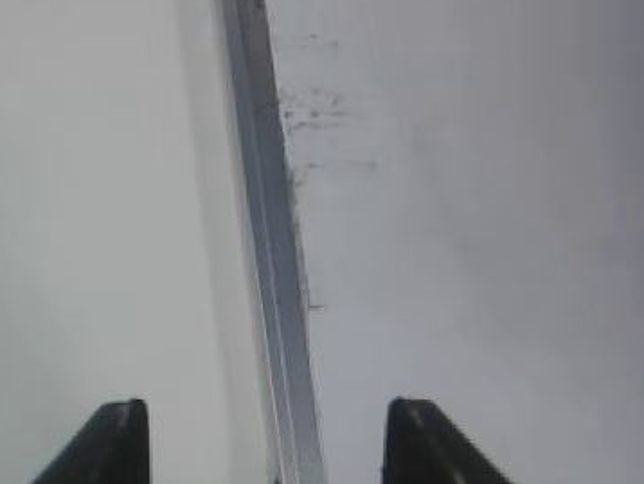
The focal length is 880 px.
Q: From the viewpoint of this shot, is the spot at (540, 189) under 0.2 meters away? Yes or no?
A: No
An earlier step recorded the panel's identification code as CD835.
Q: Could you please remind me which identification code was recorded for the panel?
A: The identification code recorded for the panel was CD835.
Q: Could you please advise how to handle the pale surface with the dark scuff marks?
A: Please touch it only lightly and avoid dragging the fingertips across it, so that it isn't marked further.
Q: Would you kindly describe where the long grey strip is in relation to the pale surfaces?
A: The long grey strip runs between the two pale surfaces, next to both of them.
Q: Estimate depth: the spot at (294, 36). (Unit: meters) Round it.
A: 0.33 meters
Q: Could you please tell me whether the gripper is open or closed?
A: It is open.
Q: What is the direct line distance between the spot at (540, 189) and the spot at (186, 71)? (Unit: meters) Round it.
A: 0.14 meters
